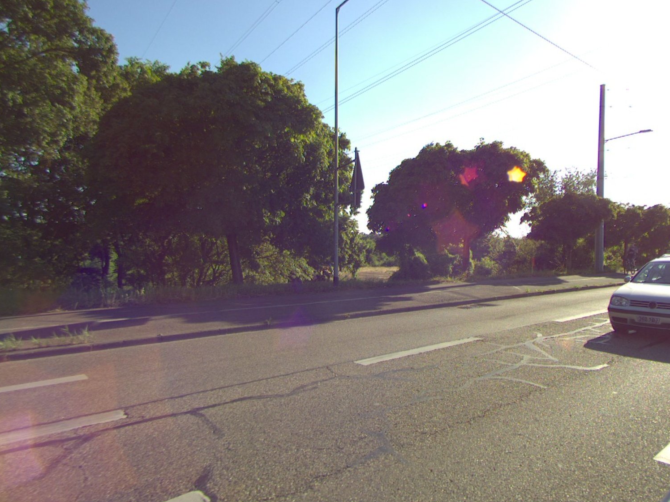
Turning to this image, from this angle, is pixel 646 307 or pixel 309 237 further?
pixel 309 237

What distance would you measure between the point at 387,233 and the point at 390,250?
4.33ft

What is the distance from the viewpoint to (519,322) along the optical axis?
911 cm

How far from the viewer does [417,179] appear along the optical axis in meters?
16.5

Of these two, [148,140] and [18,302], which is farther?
[148,140]

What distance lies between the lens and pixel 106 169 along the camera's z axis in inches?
406

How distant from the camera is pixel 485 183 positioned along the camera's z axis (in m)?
16.4

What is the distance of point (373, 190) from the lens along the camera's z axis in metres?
17.8

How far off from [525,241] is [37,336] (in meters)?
41.4

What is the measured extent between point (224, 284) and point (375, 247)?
28.0 feet

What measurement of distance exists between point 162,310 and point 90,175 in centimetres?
428

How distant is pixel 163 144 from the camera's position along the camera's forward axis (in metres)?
10.5

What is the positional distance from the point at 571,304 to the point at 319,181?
27.3ft

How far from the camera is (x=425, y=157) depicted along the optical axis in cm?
1671

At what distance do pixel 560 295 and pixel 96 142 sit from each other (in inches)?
555

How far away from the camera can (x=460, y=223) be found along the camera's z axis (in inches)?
717

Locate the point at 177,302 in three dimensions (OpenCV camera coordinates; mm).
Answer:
(-3681, 1162, 10497)

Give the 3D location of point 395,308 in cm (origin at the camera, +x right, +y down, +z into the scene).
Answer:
(147, 135, 1077)

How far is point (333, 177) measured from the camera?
1403cm

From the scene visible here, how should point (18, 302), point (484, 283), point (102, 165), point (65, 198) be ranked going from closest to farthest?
point (18, 302), point (102, 165), point (484, 283), point (65, 198)

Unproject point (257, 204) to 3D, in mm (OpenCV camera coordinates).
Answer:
(-2177, -1270, 12582)

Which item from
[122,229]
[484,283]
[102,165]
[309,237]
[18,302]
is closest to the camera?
[18,302]

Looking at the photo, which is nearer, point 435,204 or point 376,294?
point 376,294
